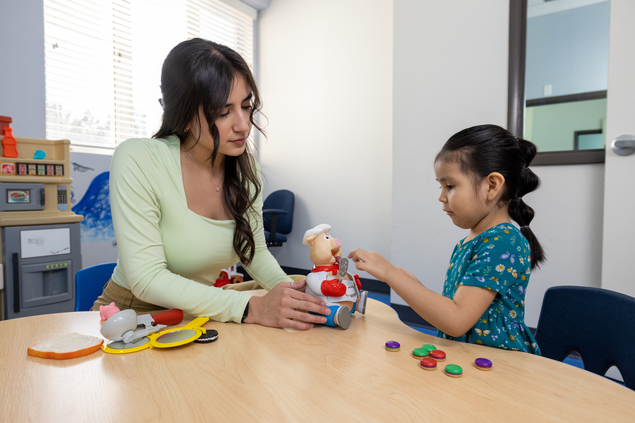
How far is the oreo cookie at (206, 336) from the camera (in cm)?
71.9
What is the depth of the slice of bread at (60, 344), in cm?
66.7
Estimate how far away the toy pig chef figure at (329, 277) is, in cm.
87.2
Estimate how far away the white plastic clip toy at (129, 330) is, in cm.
68.4
